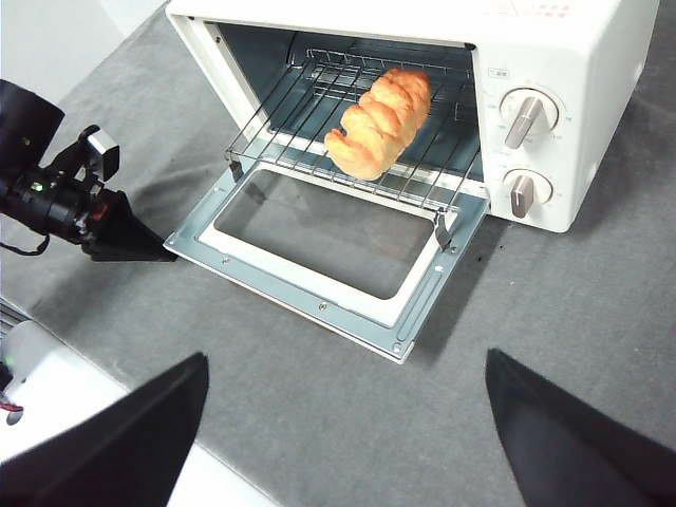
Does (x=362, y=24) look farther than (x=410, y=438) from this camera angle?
No

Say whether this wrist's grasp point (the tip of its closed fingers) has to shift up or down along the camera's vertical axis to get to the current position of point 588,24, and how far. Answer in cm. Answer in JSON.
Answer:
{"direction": "up", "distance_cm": 15.3}

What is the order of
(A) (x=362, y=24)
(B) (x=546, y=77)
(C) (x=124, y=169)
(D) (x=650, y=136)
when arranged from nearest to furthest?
(B) (x=546, y=77) < (A) (x=362, y=24) < (D) (x=650, y=136) < (C) (x=124, y=169)

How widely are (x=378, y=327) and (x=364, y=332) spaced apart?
0.45 inches

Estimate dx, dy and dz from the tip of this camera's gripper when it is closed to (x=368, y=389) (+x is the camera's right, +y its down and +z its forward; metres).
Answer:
(0.017, 0.084, 0.272)

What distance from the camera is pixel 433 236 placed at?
1.358 ft

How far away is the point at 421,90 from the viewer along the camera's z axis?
421 millimetres

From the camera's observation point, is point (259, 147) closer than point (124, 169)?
Yes

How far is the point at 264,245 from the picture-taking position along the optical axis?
516 millimetres

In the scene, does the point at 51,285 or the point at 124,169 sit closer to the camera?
the point at 51,285

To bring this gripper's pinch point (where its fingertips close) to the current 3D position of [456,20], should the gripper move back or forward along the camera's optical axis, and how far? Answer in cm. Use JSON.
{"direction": "forward", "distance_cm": 17.0}

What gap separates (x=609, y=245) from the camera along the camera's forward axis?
40.4cm

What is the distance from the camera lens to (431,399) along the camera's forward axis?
37.7 cm

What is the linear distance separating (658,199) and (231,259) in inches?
15.24

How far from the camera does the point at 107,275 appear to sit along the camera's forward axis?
55.6cm

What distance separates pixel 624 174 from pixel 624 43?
0.148m

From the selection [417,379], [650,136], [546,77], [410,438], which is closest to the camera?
[546,77]

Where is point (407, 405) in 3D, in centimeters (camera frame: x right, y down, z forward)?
(4.8, 12.2, 37.9)

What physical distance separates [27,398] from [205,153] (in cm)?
34.4

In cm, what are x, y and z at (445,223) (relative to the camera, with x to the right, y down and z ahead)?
(8.6, -2.5, 41.6)

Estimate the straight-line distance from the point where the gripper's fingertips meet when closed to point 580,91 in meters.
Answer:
0.238

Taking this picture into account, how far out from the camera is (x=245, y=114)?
1.683 ft

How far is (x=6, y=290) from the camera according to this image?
58.9cm

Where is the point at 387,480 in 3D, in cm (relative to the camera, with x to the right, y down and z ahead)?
(3.0, 16.9, 35.4)

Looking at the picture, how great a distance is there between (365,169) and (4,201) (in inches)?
12.60

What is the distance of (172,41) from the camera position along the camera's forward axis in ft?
2.697

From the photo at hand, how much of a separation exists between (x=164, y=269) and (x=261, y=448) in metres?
0.242
